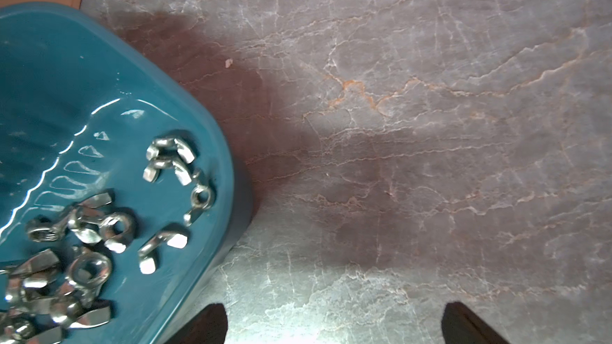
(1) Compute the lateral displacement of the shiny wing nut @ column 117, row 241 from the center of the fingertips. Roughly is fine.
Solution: It's 15 cm to the left.
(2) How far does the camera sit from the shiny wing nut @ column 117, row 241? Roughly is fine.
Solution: It's about 16 cm away.
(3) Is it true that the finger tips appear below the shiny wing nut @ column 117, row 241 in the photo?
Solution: Yes.
